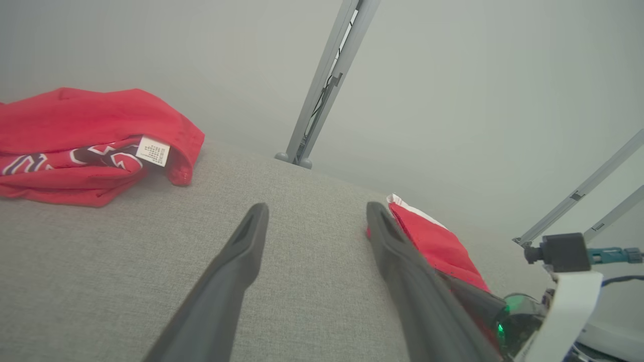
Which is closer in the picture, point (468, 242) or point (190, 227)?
point (190, 227)

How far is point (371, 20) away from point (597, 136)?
847 mm

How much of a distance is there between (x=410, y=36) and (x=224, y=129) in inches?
20.81

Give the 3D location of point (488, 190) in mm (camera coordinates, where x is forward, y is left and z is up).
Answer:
(866, -590, -57)

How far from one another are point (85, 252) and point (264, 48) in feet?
1.747

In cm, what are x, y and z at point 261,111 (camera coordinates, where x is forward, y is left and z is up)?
(66.3, 15.5, 16.5)

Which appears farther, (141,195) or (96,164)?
(141,195)

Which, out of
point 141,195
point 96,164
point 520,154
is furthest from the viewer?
point 520,154

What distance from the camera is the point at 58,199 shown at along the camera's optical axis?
20.5cm

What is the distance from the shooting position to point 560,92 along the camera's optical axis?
27.14 inches

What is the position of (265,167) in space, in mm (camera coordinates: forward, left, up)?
(396, 85, 10)

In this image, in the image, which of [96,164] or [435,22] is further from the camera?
[435,22]

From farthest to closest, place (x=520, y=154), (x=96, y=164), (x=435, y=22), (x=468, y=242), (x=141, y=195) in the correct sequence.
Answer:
(x=520, y=154) > (x=435, y=22) > (x=468, y=242) > (x=141, y=195) > (x=96, y=164)

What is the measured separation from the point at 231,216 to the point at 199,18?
1.627ft

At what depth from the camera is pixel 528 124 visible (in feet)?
2.425

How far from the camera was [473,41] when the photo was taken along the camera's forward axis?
60.9 centimetres

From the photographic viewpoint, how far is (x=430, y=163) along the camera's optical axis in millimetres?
792

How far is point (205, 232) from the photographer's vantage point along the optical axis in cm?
24.3

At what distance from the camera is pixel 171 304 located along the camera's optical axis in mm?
181

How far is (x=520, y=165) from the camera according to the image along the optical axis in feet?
2.679

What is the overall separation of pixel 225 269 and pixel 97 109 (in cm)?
27.5

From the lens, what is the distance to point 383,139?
739 mm

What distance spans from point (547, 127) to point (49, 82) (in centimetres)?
137.9
